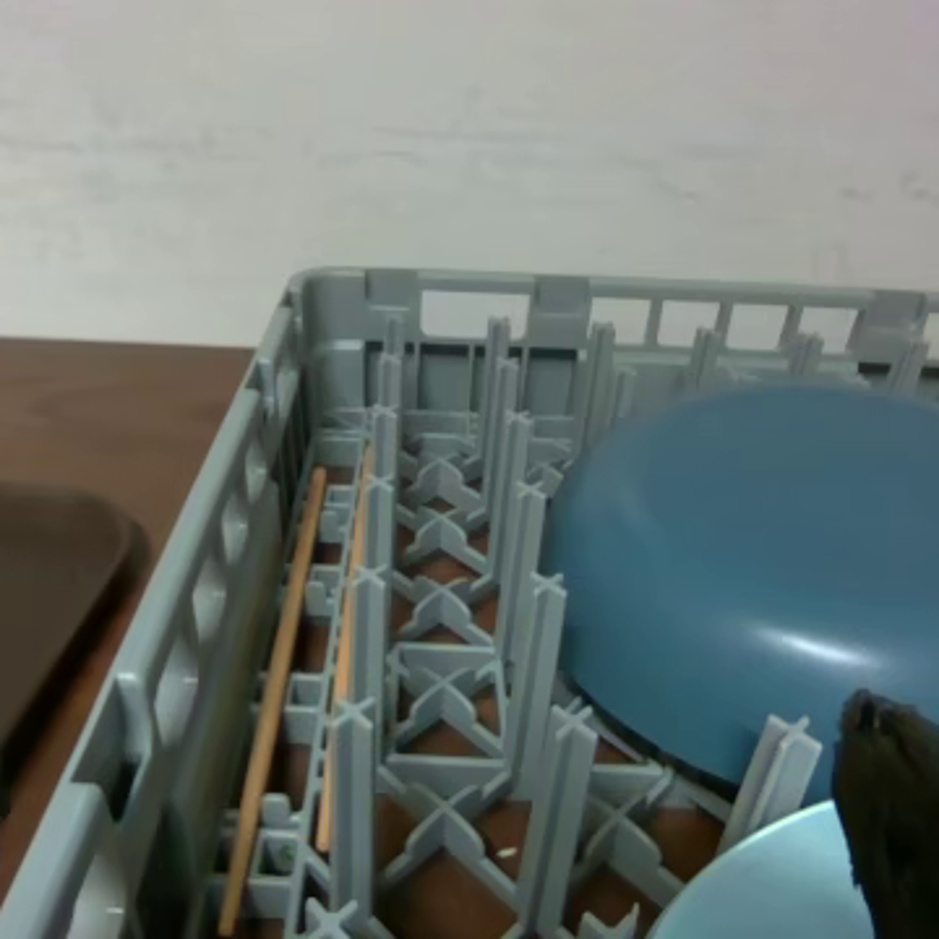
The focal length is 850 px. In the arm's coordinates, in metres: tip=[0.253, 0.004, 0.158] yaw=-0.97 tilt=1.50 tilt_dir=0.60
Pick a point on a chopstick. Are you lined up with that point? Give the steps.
Chopstick: at (316, 478)
Spot straight below the gripper: below the picture
Gap right in the picture ≈ -0.044 m
Gap up in the picture ≈ 0.311 m
Picture right, in the arm's axes = (cos(yaw), sin(yaw)) = (cos(-0.97), sin(-0.97)) = (0.565, -0.825)
Picture up, in the arm's axes = (-sin(yaw), cos(yaw)) = (0.825, 0.565)
Move = gap right · picture right + gap up · picture up = -0.044 · (0.565, -0.825) + 0.311 · (0.825, 0.565) = (0.232, 0.212) m
Target = tip + move = (0.253, 0.004) + (0.232, 0.212) = (0.485, 0.216) m
Length of the move = √(0.232² + 0.212²) = 0.314 m
Lined up (within 0.02 m)? 0.314 ≥ 0.02, so no
